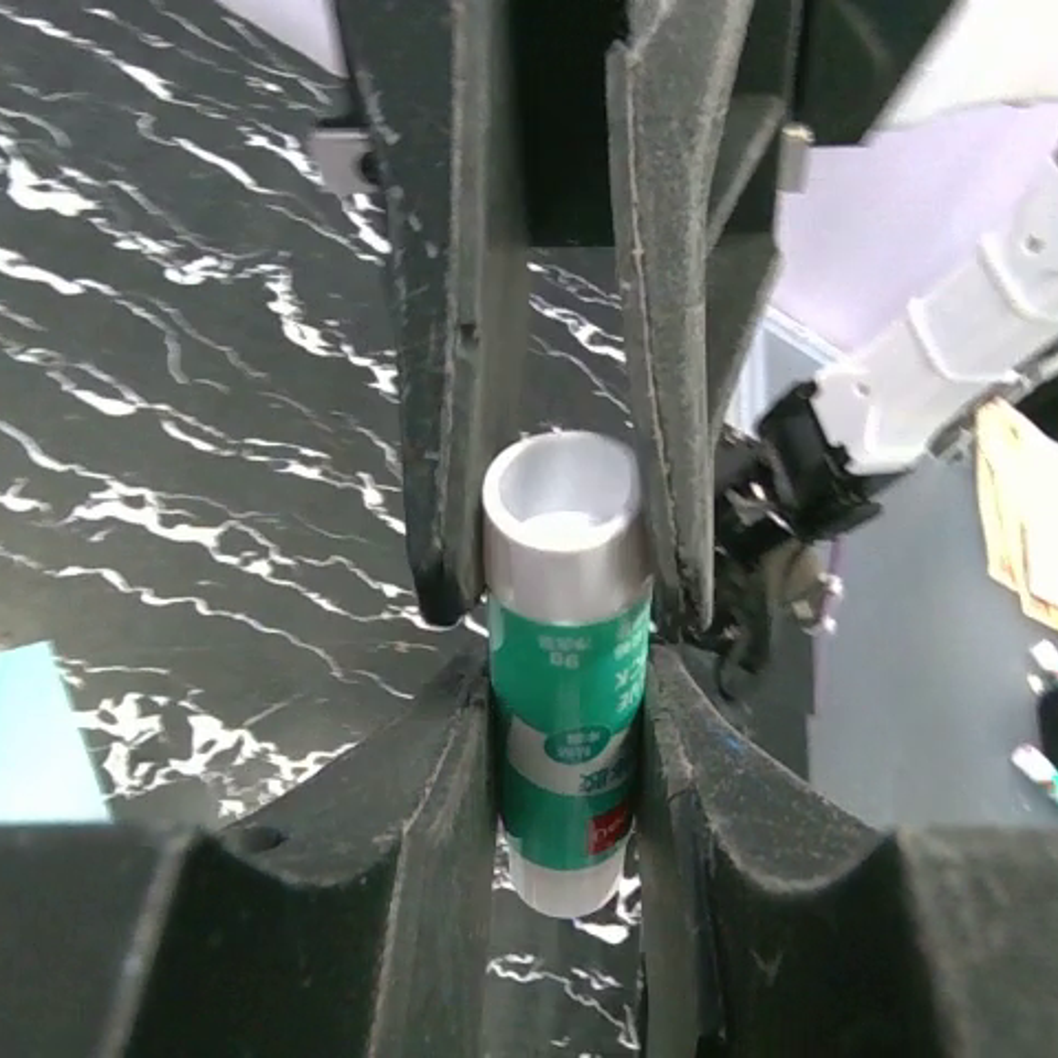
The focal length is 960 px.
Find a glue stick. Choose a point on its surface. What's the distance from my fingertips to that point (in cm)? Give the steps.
Where the fingertips would meet: pixel (564, 652), depth ~ 14.9 cm
Glue stick: pixel (569, 662), depth ~ 11.3 cm
Ahead = object depth - fingertip depth = 11.3 - 14.9 = -3.6 cm
Right of the fingertips ~ 0.1 cm
Down from the fingertips ~ -0.3 cm
Total distance = sqrt(ahead**2 + right**2 + down**2) = sqrt((-3.6)**2 + 0.1**2 + (-0.3)**2) = 3.6 cm
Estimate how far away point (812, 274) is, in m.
0.850
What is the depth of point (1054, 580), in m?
0.914
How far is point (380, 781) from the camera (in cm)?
8.8
